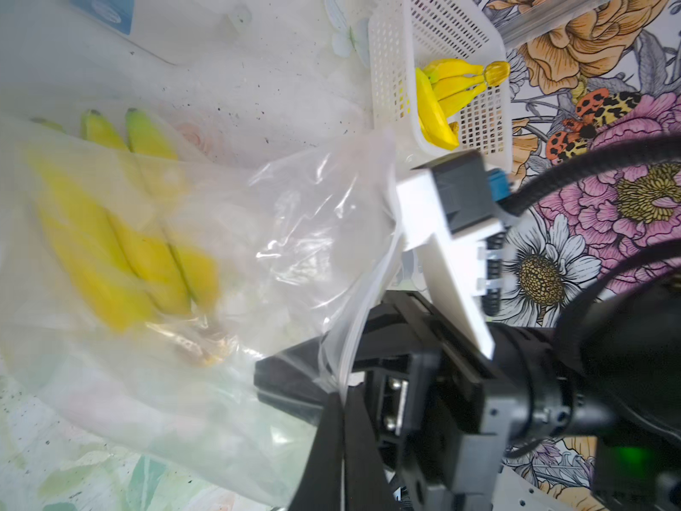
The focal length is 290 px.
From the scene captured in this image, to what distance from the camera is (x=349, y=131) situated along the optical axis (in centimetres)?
42.8

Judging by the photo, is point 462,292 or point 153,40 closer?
point 462,292

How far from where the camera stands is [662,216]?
0.48m

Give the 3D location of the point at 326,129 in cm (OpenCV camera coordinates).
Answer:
(-2.0, -16.6, 39.9)

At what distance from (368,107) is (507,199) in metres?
0.38

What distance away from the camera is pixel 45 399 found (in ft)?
0.73

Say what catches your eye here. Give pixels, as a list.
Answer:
- clear zip-top bag (220,362)
- banana (126,245)

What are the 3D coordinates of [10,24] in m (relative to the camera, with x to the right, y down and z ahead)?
(-0.242, -0.159, 0.210)

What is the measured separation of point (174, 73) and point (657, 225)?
75.1 cm

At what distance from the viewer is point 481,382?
119 mm

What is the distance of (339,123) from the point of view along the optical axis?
0.41 meters

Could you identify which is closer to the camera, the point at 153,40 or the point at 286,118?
the point at 153,40

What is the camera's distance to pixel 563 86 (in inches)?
22.54

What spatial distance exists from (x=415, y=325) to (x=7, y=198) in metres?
0.29

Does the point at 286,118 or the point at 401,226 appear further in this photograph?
the point at 286,118

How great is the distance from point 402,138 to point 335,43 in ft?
0.56

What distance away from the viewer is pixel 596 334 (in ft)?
0.45

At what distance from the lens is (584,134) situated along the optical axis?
55.1 cm
